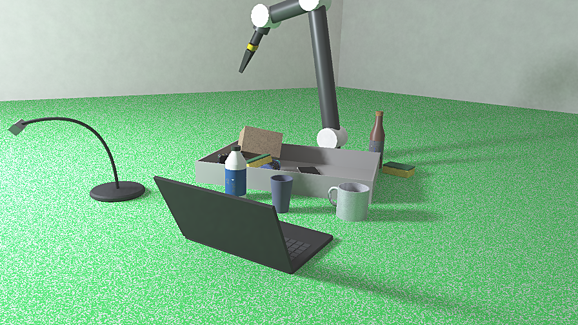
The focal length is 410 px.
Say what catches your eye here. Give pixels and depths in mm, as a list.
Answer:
- box (260, 142): 1574 mm
- sponge (398, 169): 1583 mm
- bottle (377, 137): 1648 mm
- mug (351, 201): 1132 mm

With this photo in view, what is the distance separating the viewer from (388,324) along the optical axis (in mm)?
717

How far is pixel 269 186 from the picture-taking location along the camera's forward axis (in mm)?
1362

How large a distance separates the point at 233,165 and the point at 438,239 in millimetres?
606

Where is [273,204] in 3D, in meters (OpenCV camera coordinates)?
(-0.045, 0.120, 1.188)

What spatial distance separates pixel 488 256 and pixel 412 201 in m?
0.371

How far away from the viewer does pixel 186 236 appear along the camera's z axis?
3.269ft

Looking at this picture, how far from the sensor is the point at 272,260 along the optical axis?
2.838 ft

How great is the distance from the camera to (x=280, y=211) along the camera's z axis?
118.2 cm

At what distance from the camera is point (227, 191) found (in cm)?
126.7

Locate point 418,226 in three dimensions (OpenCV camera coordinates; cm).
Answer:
(35.7, 17.4, 113.5)

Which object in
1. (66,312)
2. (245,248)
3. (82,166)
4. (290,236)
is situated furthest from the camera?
(82,166)

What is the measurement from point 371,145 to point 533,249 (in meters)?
0.758

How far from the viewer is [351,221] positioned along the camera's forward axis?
114.7 cm

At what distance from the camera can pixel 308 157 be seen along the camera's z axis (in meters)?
1.717

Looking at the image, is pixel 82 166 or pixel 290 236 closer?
pixel 290 236

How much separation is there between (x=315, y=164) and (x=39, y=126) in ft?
5.216

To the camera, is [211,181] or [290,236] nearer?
[290,236]
